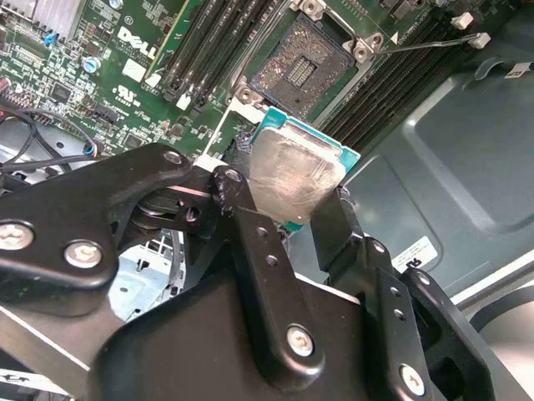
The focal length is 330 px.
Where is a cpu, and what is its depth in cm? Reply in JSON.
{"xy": [294, 177], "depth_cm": 14.5}
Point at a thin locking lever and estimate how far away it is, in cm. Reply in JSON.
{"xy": [425, 45], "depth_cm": 19.1}
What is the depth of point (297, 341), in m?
0.062
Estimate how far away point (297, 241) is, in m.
0.310
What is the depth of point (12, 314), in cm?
5.4
